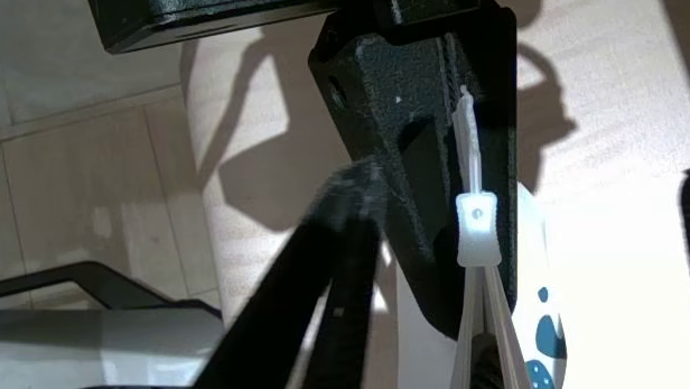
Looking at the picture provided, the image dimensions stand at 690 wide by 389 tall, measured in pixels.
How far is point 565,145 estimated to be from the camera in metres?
0.287

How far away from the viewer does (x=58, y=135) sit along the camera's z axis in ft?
3.959

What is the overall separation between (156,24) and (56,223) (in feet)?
3.639

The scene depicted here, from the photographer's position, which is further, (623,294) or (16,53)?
(16,53)

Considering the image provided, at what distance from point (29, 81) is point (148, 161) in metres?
0.245

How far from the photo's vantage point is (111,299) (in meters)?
0.863

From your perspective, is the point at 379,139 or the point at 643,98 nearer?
the point at 379,139

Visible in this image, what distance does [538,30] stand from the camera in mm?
300

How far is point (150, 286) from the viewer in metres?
1.110

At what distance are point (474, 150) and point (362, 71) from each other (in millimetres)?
28

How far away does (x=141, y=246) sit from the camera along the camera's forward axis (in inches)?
44.51

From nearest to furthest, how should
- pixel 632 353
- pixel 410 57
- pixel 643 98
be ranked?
pixel 410 57, pixel 632 353, pixel 643 98

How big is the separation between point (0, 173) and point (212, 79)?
99.9cm

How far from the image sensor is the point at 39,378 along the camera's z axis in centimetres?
81.8

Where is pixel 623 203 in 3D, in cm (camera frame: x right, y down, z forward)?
(11.3, 0.3, 27.9)

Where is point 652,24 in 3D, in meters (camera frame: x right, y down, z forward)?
(0.134, -0.075, 0.298)

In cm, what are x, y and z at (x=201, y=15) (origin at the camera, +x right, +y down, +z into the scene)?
(-2.3, -3.0, 12.6)

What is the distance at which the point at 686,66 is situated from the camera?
0.292m

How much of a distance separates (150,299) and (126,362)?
7.8cm

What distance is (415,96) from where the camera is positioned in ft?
0.478

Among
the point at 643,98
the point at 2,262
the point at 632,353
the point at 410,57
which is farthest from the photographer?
the point at 2,262

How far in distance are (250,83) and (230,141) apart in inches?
1.02
